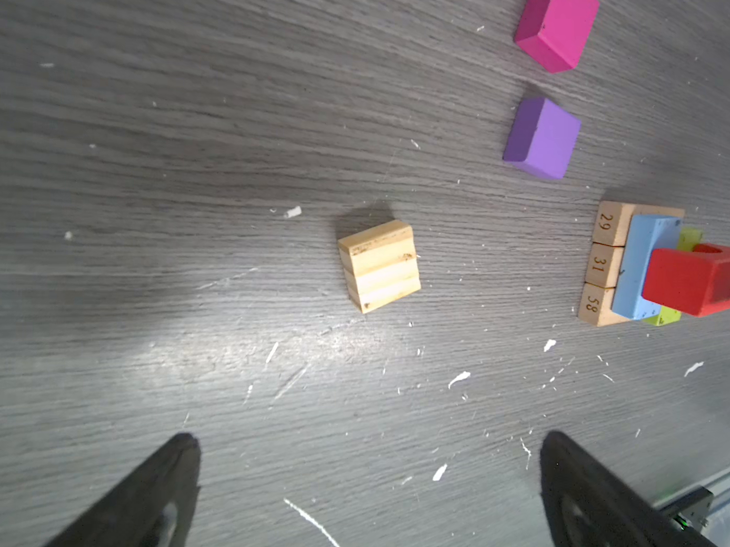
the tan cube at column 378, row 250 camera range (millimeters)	146
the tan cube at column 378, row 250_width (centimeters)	3.2
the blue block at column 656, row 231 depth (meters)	0.208
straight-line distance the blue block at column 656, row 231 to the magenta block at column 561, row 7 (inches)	5.2
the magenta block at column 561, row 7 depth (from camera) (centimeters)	15.8
